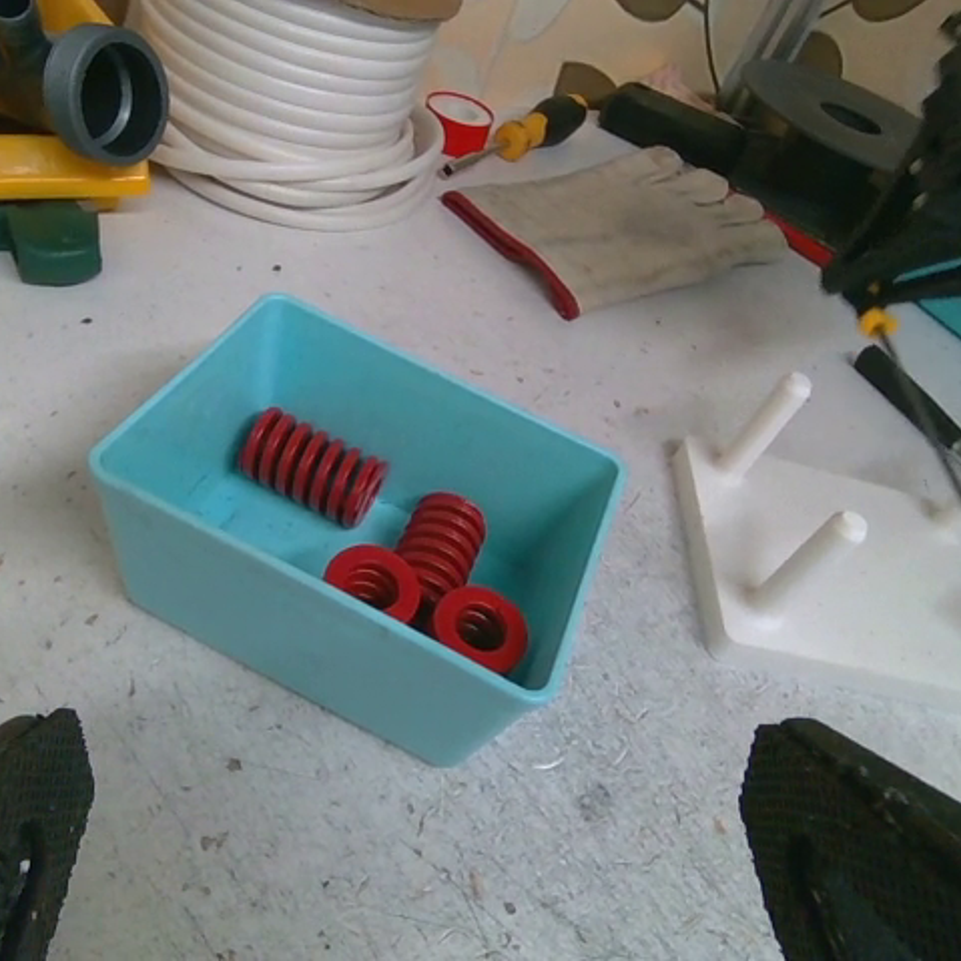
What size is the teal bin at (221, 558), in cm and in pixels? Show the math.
Real size ≈ 14.2 cm
Opposite edges: (129, 418), (573, 634)
Apparent size = √((573 − 129)² + (634 − 418)²) = 494 px
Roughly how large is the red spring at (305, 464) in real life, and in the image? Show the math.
Real size ≈ 5.2 cm
Opposite edges: (249, 436), (373, 498)
Apparent size = √((373 − 249)² + (498 − 436)²) = 139 px
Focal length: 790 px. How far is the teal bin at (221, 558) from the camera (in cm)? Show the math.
Depth = focal length × real size ÷ apparent size = 790 × 14.2 ÷ 494 = 22.7 cm
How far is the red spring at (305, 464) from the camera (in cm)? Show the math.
Depth = focal length × real size ÷ apparent size = 790 × 5.2 ÷ 139 = 29.6 cm
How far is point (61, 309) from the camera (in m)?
0.354
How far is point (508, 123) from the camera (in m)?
0.569
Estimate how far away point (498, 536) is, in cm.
31.3
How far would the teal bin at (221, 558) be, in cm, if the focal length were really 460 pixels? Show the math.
Depth = focal length × real size ÷ apparent size = 460 × 14.2 ÷ 494 = 13.2 cm
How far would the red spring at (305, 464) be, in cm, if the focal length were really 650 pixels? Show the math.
Depth = focal length × real size ÷ apparent size = 650 × 5.2 ÷ 139 = 24.3 cm
